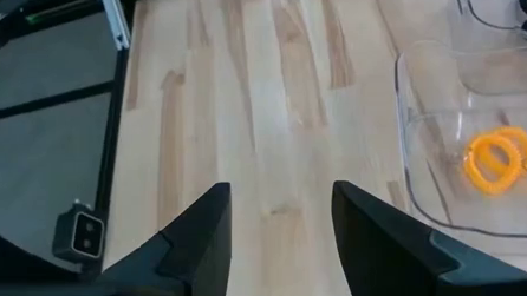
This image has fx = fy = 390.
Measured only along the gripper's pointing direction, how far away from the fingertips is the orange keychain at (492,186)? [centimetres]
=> 21.5 cm
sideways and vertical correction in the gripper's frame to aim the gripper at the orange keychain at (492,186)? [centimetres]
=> right 20.8 cm / down 11.0 cm
